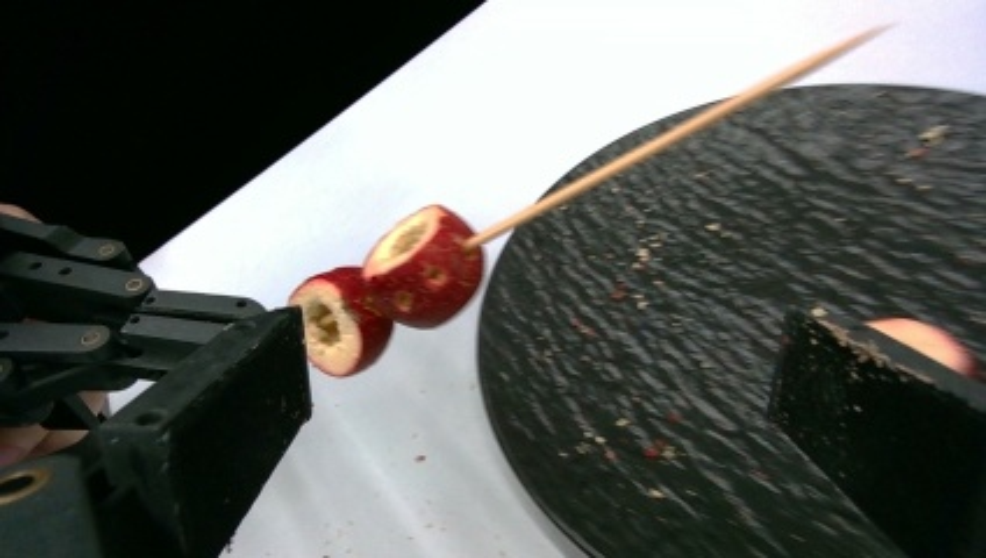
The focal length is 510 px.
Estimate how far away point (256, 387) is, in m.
0.07
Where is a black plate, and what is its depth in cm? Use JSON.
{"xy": [810, 210], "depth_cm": 19.0}
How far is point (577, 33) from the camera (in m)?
0.38
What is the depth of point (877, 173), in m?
0.18
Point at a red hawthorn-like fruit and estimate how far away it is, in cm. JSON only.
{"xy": [422, 270], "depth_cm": 13.6}
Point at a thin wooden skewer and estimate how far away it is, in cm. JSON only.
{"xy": [824, 56], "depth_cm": 24.6}
